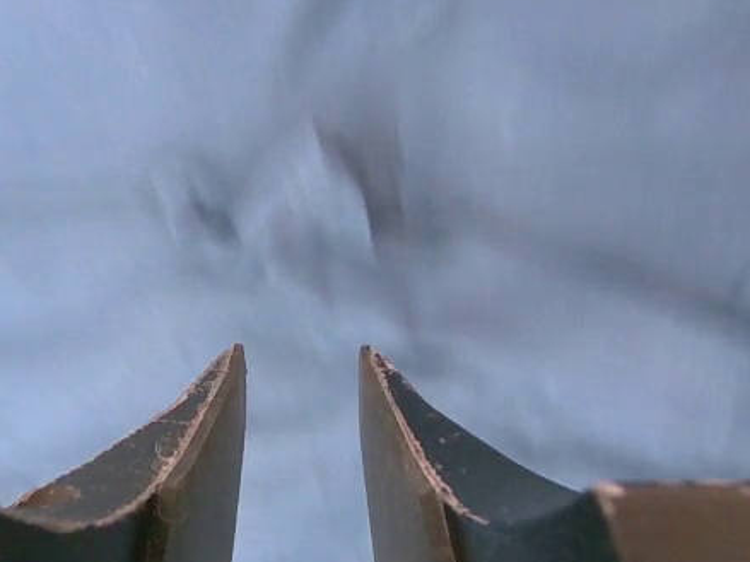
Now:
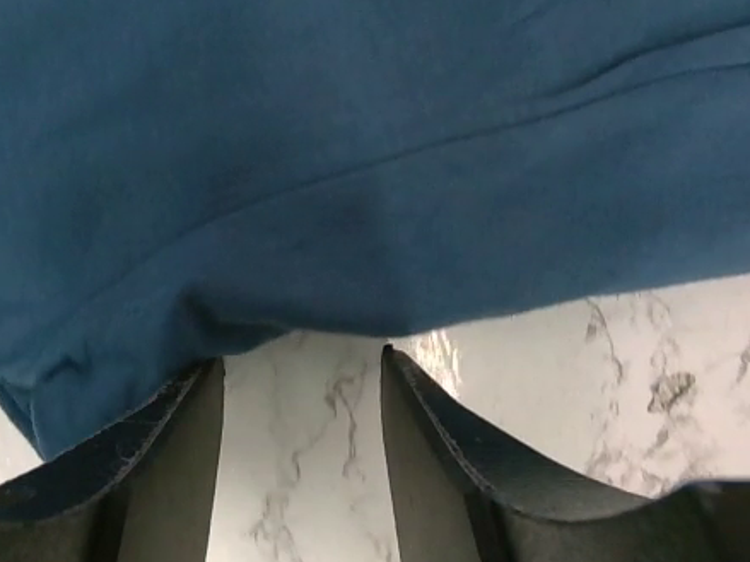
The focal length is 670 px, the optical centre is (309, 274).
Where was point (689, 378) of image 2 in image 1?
out of view
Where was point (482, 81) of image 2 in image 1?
out of view
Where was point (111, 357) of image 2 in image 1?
out of view
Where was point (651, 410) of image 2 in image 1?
out of view
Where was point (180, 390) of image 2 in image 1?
on the gripper
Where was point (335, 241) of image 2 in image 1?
out of view
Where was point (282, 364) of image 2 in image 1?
out of view
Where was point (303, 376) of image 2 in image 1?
out of view
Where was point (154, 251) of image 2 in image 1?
out of view
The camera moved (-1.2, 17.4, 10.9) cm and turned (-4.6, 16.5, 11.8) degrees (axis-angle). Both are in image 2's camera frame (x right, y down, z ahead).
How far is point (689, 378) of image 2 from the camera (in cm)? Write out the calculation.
Same point in image 1: out of view, so can't triangulate
Depth by eye ≈ 15.9 cm
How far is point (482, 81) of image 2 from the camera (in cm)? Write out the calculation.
Same point in image 1: out of view, so can't triangulate
Depth by eye ≈ 14.2 cm
